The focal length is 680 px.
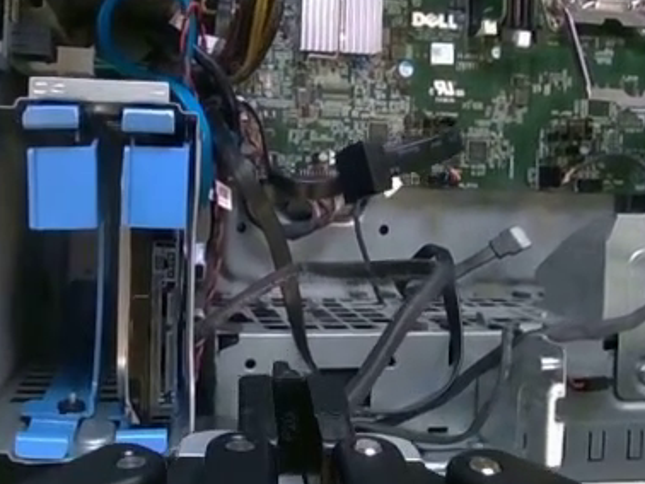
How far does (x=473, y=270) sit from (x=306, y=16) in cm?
16.7

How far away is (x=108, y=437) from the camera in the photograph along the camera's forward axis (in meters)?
0.217

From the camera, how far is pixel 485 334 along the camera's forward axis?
30.5 cm

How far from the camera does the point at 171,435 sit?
0.222 m

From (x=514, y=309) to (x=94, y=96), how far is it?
0.828 ft

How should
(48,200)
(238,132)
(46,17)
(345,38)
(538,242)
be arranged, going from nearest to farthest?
(48,200) < (46,17) < (238,132) < (345,38) < (538,242)

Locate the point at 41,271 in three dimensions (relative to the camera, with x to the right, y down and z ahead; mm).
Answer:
(-136, 15, 316)

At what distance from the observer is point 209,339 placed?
0.918ft

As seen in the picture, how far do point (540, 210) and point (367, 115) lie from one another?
4.72 inches

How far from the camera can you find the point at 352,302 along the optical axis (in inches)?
14.27

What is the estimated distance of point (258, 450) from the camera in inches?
4.56

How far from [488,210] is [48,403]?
0.263m

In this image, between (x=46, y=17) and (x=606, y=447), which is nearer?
(x=46, y=17)

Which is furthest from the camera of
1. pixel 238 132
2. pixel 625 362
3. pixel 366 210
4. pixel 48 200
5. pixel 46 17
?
pixel 366 210

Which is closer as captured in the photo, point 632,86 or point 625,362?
point 625,362

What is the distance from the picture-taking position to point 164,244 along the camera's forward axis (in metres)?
0.219

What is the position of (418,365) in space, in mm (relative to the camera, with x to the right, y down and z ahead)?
(40, 53, 301)

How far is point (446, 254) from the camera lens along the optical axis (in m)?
0.320

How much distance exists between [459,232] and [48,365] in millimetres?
234

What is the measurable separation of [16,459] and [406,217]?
0.816 feet

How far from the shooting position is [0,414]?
22.9 cm

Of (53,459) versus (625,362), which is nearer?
(53,459)

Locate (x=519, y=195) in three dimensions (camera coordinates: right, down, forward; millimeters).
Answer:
(112, -28, 404)
